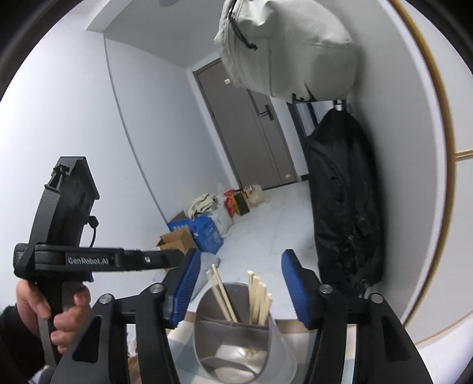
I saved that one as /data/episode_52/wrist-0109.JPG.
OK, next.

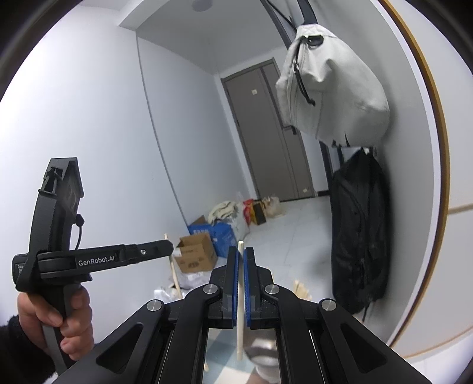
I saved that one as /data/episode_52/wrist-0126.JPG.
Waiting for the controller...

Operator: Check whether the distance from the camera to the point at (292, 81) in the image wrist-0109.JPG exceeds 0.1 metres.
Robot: yes
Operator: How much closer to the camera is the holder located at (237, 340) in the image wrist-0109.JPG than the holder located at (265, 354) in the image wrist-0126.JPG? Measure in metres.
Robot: 0.03 metres
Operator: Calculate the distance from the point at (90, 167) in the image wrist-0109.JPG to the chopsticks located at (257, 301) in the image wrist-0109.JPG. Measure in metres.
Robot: 1.21 metres
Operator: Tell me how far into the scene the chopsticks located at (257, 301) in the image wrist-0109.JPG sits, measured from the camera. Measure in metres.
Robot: 0.17 metres
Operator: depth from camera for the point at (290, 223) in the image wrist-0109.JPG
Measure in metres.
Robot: 1.47 metres
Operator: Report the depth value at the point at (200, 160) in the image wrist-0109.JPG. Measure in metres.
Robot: 2.04 metres
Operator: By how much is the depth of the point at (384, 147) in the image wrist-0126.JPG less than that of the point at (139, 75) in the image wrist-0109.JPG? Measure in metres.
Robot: 0.96 metres
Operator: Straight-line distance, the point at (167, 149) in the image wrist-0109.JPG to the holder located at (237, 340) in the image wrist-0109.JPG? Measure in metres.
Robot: 1.67 metres
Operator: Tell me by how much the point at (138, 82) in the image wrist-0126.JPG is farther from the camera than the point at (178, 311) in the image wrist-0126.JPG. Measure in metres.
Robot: 1.01 metres
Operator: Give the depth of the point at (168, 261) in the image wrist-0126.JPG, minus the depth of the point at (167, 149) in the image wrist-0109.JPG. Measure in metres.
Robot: -0.33 metres
